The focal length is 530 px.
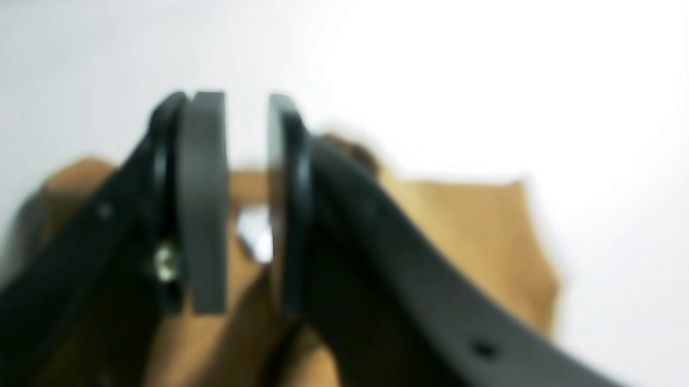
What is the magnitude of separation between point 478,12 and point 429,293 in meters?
0.169

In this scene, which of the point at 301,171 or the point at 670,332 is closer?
the point at 301,171

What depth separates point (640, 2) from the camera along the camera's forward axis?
22.0 cm

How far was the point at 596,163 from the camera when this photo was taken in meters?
0.219

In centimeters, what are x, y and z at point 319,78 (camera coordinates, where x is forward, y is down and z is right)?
(20.3, -4.4, -1.0)

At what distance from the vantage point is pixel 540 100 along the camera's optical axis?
21.6 centimetres

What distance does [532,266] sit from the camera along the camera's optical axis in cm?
20.9

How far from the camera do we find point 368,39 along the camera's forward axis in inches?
8.10

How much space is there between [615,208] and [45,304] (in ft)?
0.688

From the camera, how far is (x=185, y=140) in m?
0.091

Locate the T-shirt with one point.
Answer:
[455,238]

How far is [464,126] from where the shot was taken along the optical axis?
212mm

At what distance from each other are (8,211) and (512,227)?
0.193m

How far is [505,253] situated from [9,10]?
0.212 meters

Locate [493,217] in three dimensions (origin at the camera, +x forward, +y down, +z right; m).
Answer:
(0.209, 0.009, 0.053)

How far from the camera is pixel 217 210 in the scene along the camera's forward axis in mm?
90

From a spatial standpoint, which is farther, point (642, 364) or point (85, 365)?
point (642, 364)

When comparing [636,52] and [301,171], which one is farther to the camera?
[636,52]
